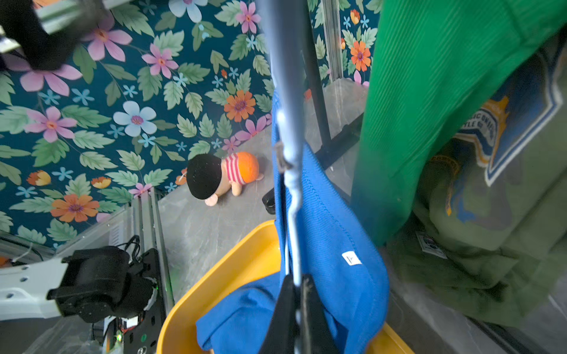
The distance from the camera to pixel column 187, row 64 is 51.8cm.
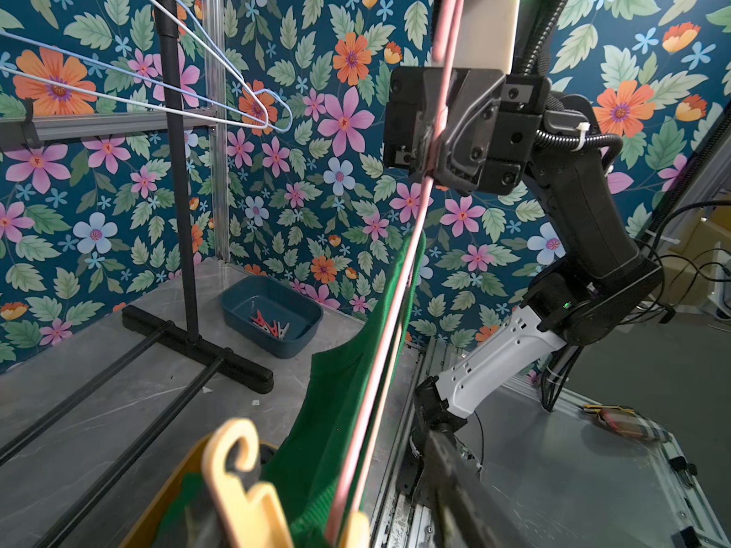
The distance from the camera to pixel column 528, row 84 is 20.3cm.
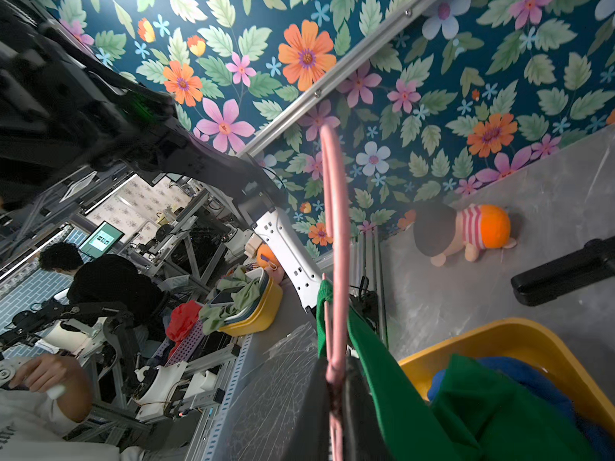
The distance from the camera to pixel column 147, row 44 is 58.1cm.
